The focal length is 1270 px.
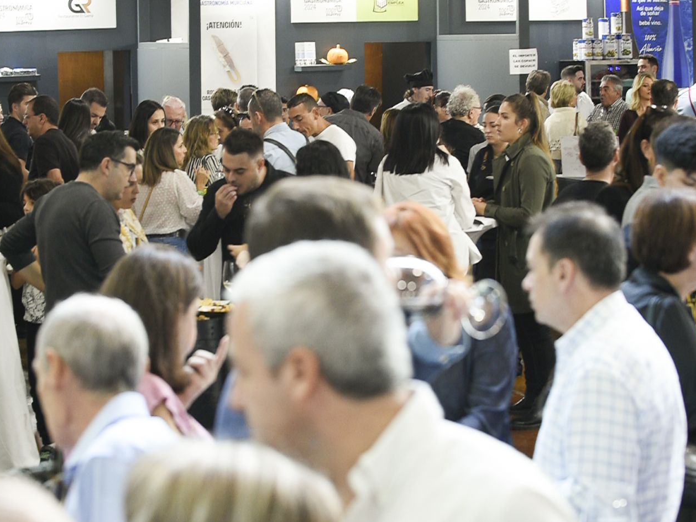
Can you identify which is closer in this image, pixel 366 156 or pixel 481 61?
pixel 366 156

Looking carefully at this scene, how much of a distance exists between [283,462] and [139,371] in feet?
3.70

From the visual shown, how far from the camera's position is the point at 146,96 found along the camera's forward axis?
16609mm

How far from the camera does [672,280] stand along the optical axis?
337 cm

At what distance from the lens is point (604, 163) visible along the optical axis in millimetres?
5965

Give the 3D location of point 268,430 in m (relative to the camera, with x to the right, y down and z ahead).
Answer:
(-0.10, 0.20, 1.53)

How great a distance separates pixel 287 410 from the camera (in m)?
1.51

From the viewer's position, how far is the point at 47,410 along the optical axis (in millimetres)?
2361

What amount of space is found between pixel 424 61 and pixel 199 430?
16452 mm

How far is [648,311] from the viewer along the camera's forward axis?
131 inches

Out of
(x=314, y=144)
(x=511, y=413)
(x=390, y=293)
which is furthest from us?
(x=511, y=413)

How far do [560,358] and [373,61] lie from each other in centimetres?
1829

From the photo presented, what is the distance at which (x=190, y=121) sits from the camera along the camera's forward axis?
8.12m

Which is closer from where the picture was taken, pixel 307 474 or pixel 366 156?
pixel 307 474

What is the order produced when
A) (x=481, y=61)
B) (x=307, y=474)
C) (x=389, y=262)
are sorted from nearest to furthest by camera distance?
(x=307, y=474) < (x=389, y=262) < (x=481, y=61)

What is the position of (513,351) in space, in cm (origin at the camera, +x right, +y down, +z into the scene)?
(40, 22, 307)

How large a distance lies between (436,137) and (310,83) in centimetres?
1203

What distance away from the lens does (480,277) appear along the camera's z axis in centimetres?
804

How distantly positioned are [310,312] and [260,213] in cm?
60

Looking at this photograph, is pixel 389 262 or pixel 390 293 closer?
pixel 390 293

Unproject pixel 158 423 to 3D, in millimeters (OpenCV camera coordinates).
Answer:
(-344, 294, 2295)

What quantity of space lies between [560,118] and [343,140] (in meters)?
3.25

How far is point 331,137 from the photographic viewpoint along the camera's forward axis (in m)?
8.44
